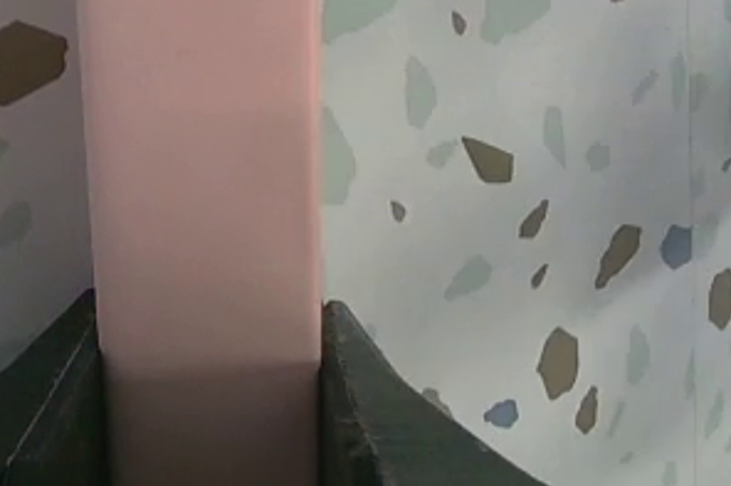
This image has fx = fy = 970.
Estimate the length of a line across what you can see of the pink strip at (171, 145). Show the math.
Physical size ≈ 2.6 cm
Edges: (89, 149), (314, 139)
Size in pixels = √((314 - 89)² + (149 - 139)²) = 225 px
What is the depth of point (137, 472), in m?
0.12
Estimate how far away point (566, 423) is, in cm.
23.6
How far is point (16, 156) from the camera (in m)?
0.14
